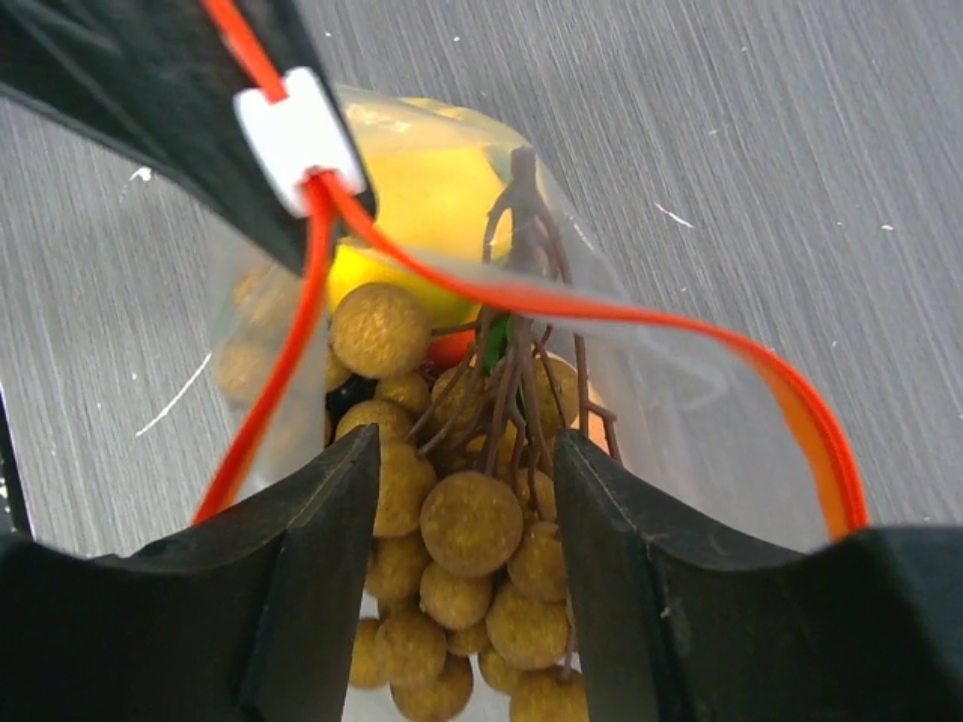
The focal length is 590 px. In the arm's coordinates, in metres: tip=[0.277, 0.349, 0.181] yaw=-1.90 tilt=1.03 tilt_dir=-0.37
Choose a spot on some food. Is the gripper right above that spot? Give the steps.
Food: pixel (470, 519)
Spot straight below the gripper: (458, 442)
Gap right in the image ≈ 0.002 m
Gap up in the image ≈ -0.021 m
Image right, in the arm's axes = (cos(yaw), sin(yaw)) = (cos(-1.90), sin(-1.90)) = (-0.323, -0.946)
Image up, in the arm's axes = (-sin(yaw), cos(yaw)) = (0.946, -0.323)
Move = gap right × image right + gap up × image up = 0.002 × (-0.323, -0.946) + (-0.021) × (0.946, -0.323) = (-0.021, 0.005) m
Target = tip + move = (0.277, 0.349) + (-0.021, 0.005) = (0.256, 0.354) m
Distance to move = √((-0.021)² + 0.005²) = 0.022 m
Lined up (within 0.02 m)? 0.022 ≥ 0.02, so no
